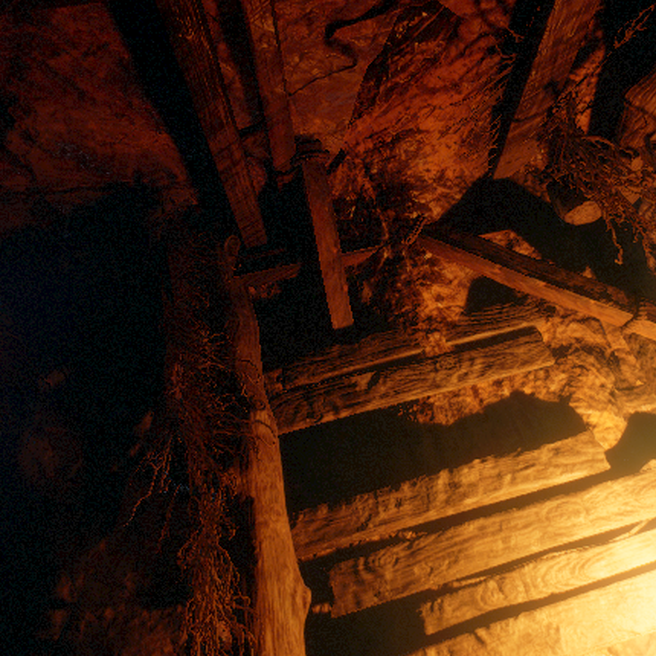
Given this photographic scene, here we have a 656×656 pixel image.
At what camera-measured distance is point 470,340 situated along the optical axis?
340 centimetres

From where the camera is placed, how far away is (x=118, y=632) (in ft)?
10.4

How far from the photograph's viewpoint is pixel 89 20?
7.31ft

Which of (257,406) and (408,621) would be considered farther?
(408,621)

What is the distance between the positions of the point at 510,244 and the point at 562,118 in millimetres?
957

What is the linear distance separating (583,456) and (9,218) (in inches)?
152

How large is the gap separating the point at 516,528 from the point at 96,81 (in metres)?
3.38

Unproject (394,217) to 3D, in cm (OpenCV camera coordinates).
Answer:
(47, -78, 331)

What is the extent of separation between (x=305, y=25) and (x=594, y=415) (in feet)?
9.71

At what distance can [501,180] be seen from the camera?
138 inches

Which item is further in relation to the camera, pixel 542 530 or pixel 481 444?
pixel 481 444

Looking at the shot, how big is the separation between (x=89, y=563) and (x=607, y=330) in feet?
12.4

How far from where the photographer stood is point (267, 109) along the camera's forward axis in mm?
2634

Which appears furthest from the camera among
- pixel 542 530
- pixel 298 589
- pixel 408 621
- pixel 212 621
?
pixel 408 621

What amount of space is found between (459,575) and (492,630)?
286 millimetres

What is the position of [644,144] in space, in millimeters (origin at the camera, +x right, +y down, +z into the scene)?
(1924, -1113, 2732)

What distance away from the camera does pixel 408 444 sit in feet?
11.0

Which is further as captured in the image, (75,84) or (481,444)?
(481,444)

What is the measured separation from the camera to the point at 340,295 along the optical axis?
3.40 m

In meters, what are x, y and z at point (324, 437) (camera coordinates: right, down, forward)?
(-0.01, 0.74, 3.50)

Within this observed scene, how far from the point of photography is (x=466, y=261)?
3.26 meters

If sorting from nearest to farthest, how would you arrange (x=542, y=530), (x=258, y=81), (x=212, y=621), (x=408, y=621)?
(x=212, y=621) → (x=258, y=81) → (x=542, y=530) → (x=408, y=621)

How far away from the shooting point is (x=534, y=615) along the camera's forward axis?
9.03 feet
